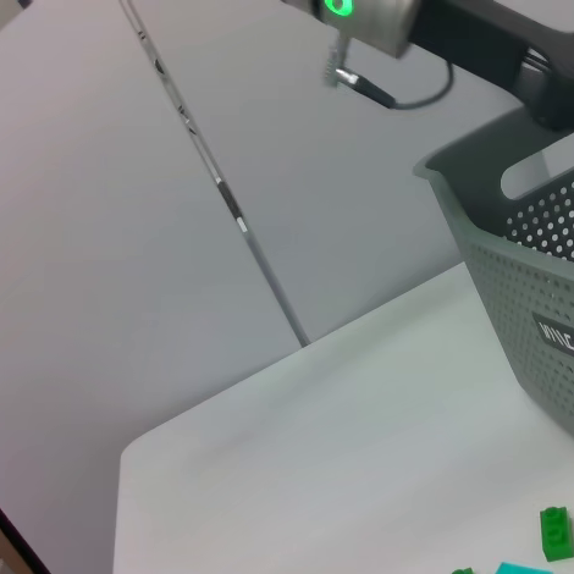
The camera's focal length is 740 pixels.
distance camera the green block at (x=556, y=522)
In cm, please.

43.0 centimeters

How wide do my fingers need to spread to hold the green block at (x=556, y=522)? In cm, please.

1.8 centimeters

